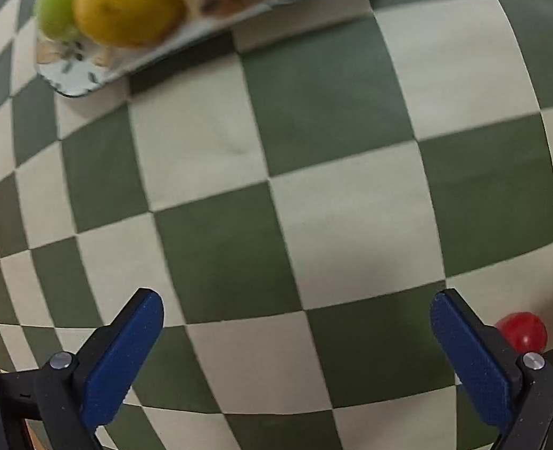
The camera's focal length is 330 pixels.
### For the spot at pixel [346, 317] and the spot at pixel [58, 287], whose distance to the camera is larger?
the spot at pixel [58, 287]

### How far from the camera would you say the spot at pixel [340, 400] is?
about 18.5 centimeters

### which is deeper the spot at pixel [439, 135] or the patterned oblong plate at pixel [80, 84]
the patterned oblong plate at pixel [80, 84]

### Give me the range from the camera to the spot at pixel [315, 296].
about 17.7 centimeters

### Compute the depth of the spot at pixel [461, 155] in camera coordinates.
about 14.7 centimeters

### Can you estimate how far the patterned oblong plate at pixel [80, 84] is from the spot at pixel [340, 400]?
about 26.4 centimeters

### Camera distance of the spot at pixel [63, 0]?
about 13.4 centimeters

